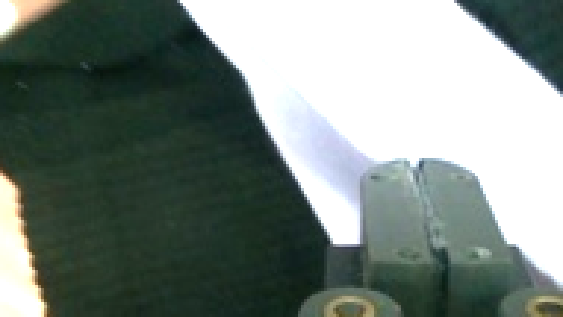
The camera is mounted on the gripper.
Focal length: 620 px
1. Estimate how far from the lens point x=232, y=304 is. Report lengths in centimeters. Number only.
12.7
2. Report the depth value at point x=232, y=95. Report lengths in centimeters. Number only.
14.5
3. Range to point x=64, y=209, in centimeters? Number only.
15.1
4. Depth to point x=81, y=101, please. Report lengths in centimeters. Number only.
15.2
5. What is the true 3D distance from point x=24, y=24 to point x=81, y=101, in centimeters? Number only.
2.1
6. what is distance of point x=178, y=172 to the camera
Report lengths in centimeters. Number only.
14.6
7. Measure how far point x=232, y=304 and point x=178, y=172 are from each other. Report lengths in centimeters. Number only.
3.5
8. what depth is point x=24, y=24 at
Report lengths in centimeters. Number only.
15.2
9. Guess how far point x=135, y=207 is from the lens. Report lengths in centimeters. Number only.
14.7
